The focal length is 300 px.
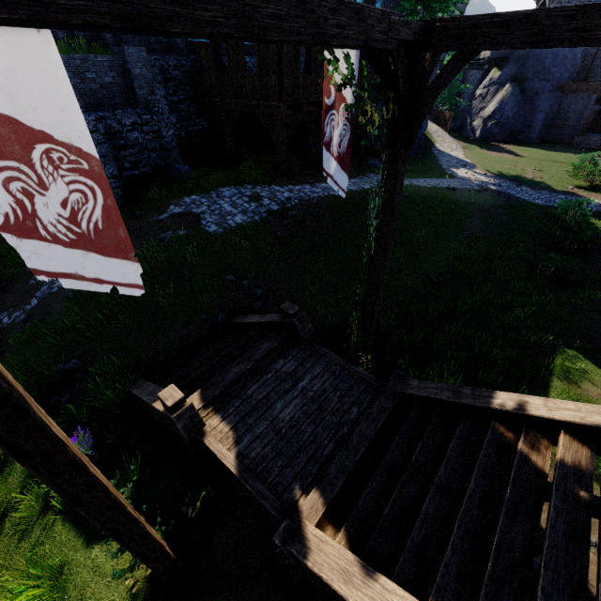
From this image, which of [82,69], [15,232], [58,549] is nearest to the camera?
[15,232]

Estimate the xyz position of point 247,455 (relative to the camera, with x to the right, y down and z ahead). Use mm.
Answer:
(-851, 2493, 4820)

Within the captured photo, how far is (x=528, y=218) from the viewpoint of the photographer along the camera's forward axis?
60.4ft

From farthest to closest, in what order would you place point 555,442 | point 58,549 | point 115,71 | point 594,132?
point 594,132 → point 115,71 → point 58,549 → point 555,442

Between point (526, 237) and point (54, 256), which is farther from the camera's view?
point (526, 237)

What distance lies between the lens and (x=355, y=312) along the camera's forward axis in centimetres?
676

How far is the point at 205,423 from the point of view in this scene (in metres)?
5.11

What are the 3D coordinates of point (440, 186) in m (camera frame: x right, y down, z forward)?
(9.85, -8.01, 21.09)

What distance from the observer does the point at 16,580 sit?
434 centimetres

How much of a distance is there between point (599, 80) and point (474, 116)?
14255mm

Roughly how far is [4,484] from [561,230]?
73.6 feet

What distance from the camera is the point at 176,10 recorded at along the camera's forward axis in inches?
71.2

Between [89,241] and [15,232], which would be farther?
[89,241]

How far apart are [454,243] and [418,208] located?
2.84 m

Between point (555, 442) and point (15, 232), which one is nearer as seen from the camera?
point (15, 232)

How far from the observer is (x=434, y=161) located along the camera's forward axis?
30156 mm

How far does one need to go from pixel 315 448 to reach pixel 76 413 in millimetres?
5516

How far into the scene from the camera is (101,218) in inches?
98.3

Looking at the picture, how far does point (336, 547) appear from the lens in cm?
351

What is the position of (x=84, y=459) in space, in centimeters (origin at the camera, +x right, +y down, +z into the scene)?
(-192, 142, 268)

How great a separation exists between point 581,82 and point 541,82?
3861mm

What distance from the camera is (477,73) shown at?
4309 centimetres

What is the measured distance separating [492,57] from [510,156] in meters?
17.5
